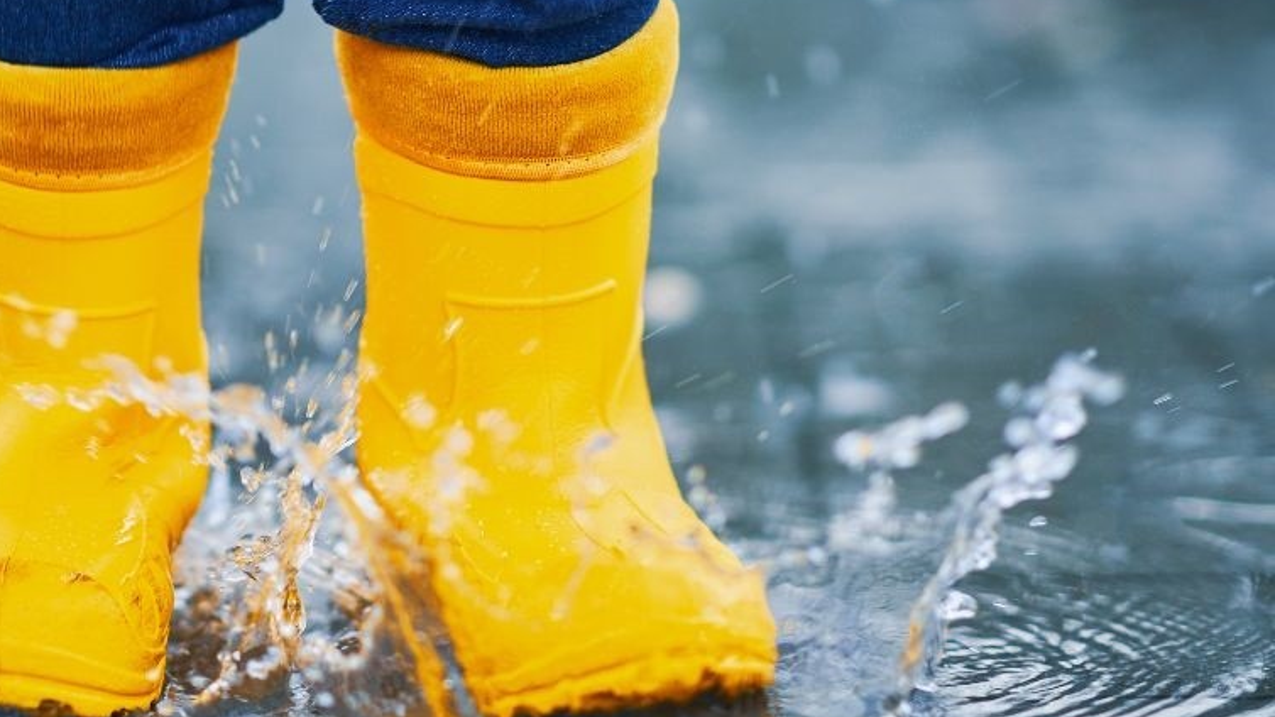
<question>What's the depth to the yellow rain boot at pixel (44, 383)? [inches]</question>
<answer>approximately 43.6in</answer>
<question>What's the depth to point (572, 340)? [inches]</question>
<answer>approximately 43.3in</answer>
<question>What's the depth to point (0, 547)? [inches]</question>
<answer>approximately 42.9in</answer>
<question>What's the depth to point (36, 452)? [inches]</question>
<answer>approximately 43.5in</answer>
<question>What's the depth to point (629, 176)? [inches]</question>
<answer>approximately 43.2in</answer>
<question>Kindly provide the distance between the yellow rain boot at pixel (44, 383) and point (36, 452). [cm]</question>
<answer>approximately 2.0cm</answer>
